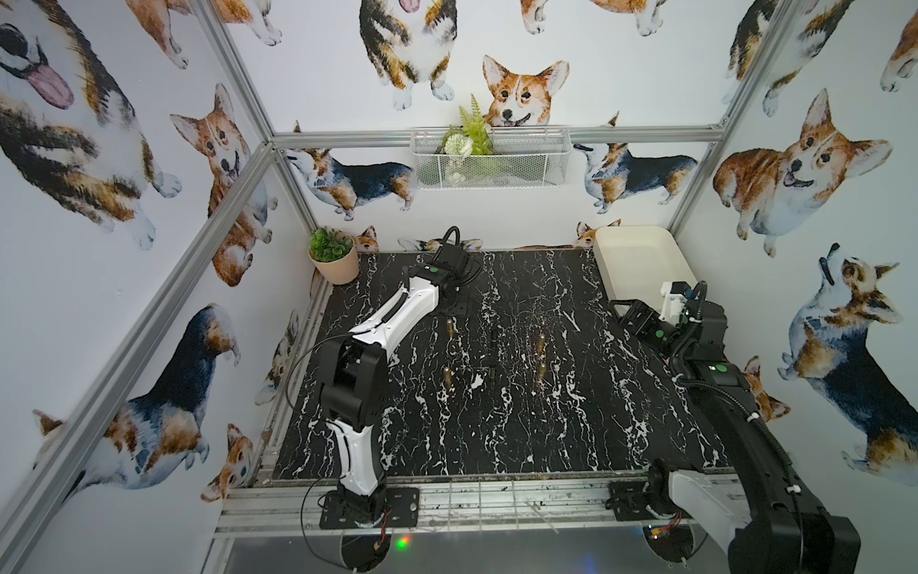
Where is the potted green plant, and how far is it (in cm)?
(333, 251), 105.0 cm
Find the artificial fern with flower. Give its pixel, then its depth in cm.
(472, 137), 83.1 cm
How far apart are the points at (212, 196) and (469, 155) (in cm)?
55.1
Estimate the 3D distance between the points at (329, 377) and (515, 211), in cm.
79.7
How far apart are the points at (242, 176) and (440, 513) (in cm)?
87.1
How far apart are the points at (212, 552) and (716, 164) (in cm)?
150.4
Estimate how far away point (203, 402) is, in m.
0.701
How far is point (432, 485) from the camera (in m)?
0.797
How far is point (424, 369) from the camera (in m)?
0.960
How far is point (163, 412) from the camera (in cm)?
61.3
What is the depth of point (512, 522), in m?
0.745
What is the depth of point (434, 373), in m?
0.954
